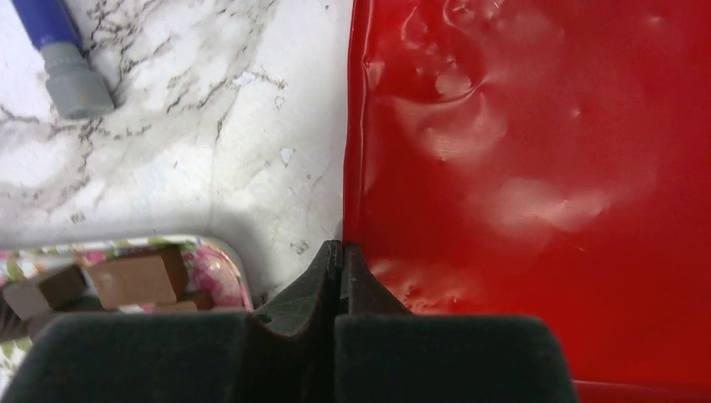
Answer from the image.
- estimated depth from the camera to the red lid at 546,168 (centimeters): 14
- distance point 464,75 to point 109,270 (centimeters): 16
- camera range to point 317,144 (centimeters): 15
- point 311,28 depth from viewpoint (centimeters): 14
